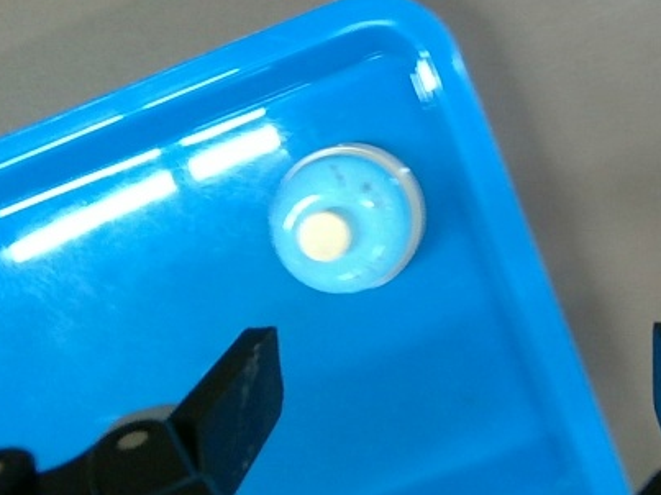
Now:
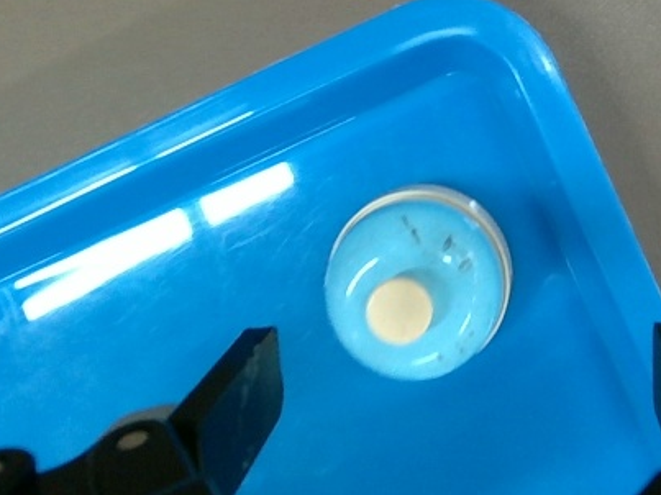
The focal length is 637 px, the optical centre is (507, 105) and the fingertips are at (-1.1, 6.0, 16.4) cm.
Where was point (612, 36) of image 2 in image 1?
[514, 32]
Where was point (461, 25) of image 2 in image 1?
[388, 18]
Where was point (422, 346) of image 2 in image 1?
[341, 265]
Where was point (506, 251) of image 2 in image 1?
[420, 200]
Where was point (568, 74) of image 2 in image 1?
[472, 65]
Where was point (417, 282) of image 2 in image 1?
[339, 215]
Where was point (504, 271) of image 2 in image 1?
[414, 215]
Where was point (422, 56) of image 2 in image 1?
[357, 40]
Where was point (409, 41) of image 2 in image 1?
[346, 28]
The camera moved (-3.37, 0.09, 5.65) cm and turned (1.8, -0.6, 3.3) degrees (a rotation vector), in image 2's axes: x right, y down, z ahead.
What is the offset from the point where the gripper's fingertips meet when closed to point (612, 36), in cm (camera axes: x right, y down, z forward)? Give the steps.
Match in image 1: (514, 32)
Lens distortion: small
Corrected for the turn = (514, 32) rotated by (-1.8, 0.6, -3.3) degrees = (517, 52)
Shift in x = 517 - 612 = -95 px
Pixels from centre = 517 - 507 = 10 px
Depth = (focal length * move right - pixels from centre * move ahead) / shift = (637 * (-3.37) - 10 * 5.65) / (-95) = (-2146.69 - 56.5) / (-95) = -2203.19 / (-95) = 23.2 cm
Right of the camera = (x - centre x) * depth / focal length = (612 - 507) * 23.2 / 637 = 3.8 cm
Down from the camera = (y - centre y) * depth / focal length = (36 - 105) * 23.2 / 637 = -2.5 cm
From the fingertips = (right, down, depth) - fingertips = (3.8, -2.5, 23.2) - (-1.1, 6.0, 16.4) = (4.9, -8.5, 6.8) cm
Between the fingers? no
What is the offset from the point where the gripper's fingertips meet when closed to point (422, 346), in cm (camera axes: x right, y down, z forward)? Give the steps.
Match in image 1: (341, 265)
Lens distortion: small
Corrected for the turn = (341, 265) rotated by (-1.8, 0.6, -3.3) degrees = (357, 295)
Shift in x = 357 - 422 = -65 px
Pixels from centre = 357 - 507 = -150 px
Depth = (focal length * move right - pixels from centre * move ahead) / shift = (637 * (-3.37) - (-150) * 5.65) / (-65) = (-2146.69 - (-847.5)) / (-65) = -1299.19 / (-65) = 20.0 cm
Right of the camera = (x - centre x) * depth / focal length = (422 - 507) * 20.0 / 637 = -2.7 cm
Down from the camera = (y - centre y) * depth / focal length = (346 - 105) * 20.0 / 637 = 7.6 cm
From the fingertips = (right, down, depth) - fingertips = (-2.7, 7.6, 20.0) - (-1.1, 6.0, 16.4) = (-1.6, 1.6, 3.6) cm
Between the fingers? no
